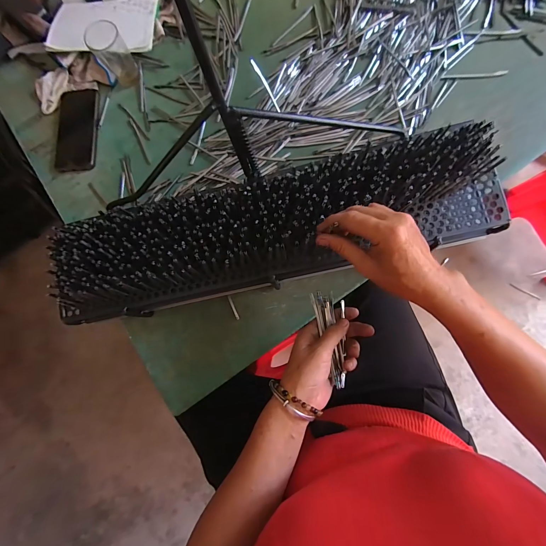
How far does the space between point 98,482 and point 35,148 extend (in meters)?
1.260

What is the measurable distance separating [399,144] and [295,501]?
400mm

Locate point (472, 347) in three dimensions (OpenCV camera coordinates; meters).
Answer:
(0.198, 0.074, 0.281)

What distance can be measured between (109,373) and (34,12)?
1130mm

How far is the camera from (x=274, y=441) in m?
0.301

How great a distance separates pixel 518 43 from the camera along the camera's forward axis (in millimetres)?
471

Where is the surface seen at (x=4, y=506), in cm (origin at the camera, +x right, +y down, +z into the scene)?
(-106.4, 92.7, 111.9)

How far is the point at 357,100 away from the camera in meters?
0.487

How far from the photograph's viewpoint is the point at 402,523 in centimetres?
21.7

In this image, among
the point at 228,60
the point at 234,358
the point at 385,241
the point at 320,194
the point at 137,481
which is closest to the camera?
the point at 385,241

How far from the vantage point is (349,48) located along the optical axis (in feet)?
1.633

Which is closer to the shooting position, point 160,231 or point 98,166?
point 160,231

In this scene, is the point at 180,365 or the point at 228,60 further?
the point at 228,60

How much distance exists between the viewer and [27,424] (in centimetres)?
116.6

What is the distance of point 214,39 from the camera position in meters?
0.537

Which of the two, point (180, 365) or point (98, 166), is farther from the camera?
point (98, 166)

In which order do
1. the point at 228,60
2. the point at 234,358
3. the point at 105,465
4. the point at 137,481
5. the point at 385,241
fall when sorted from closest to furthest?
the point at 385,241
the point at 234,358
the point at 228,60
the point at 137,481
the point at 105,465

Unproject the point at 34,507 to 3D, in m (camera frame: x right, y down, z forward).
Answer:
(-0.965, 0.949, 1.144)

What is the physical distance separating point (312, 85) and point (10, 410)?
63.24 inches

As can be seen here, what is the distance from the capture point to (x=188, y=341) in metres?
0.459

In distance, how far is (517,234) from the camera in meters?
1.033

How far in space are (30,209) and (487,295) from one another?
1.768 m

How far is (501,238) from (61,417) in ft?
6.154
